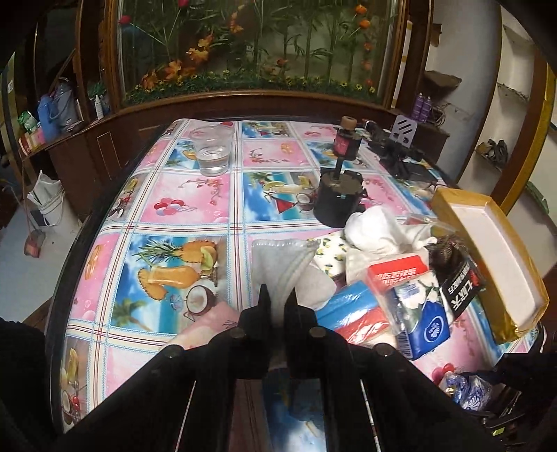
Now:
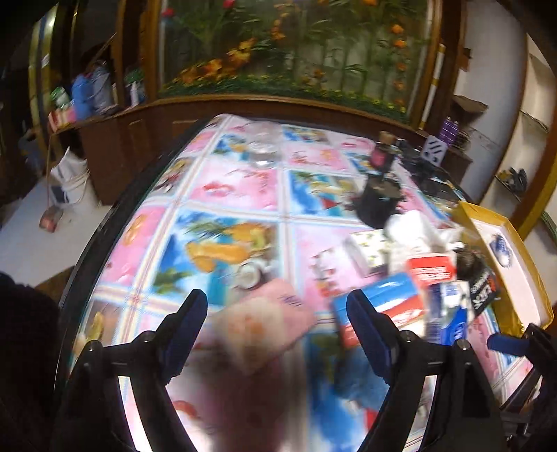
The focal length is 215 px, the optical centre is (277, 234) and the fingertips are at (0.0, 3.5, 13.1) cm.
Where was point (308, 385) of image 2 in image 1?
[264, 411]
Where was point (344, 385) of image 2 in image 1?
[297, 408]
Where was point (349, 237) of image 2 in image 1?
[304, 243]
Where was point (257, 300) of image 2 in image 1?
[200, 329]
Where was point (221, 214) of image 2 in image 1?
[172, 234]
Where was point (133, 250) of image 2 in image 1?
[93, 284]
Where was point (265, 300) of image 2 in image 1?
[208, 329]
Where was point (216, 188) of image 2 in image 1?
[167, 206]
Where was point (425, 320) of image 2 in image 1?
[392, 332]
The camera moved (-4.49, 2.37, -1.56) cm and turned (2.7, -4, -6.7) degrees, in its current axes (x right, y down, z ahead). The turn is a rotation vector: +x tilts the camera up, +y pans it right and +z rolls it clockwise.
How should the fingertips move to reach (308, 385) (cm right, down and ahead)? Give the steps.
Match in image 1: (264, 411)
Lens distortion: too large to triangulate
Depth by eye ≈ 14.5 cm
Right of the camera ≈ 2.6 cm
Down from the camera ≈ 12.7 cm
Offset = (right, down, depth) − fingertips = (2.6, 12.7, 14.5) − (0.0, 3.5, 13.1) = (2.6, 9.2, 1.4) cm
Is that point where the fingertips would close? no
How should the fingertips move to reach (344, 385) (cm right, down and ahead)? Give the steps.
Match in image 1: (297, 408)
Lens distortion: too large to triangulate
Depth by eye ≈ 13.9 cm
Right of the camera ≈ 5.6 cm
Down from the camera ≈ 12.6 cm
Offset = (right, down, depth) − fingertips = (5.6, 12.6, 13.9) − (0.0, 3.5, 13.1) = (5.6, 9.1, 0.8) cm
Is that point where the fingertips would close? no
